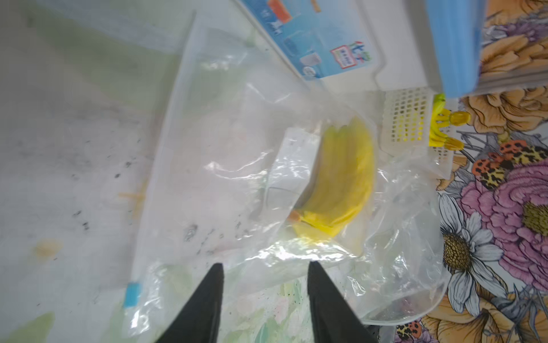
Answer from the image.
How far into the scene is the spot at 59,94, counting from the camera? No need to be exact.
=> Its depth is about 135 mm.
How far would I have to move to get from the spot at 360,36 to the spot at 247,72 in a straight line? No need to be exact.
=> Estimated: 124 mm.
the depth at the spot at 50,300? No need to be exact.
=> The spot at 50,300 sits about 139 mm away.
